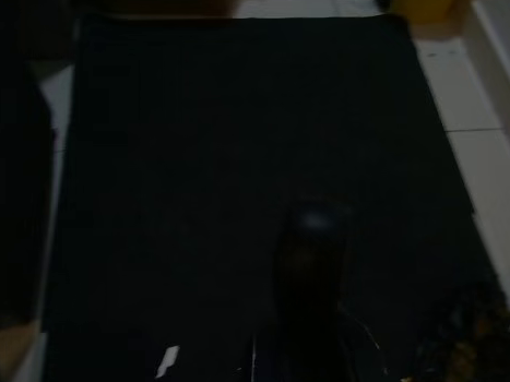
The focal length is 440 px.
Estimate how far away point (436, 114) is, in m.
1.02
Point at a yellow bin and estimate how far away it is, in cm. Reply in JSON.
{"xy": [422, 2], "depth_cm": 110.2}
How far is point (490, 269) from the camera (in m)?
0.85
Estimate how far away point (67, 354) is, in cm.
73.0
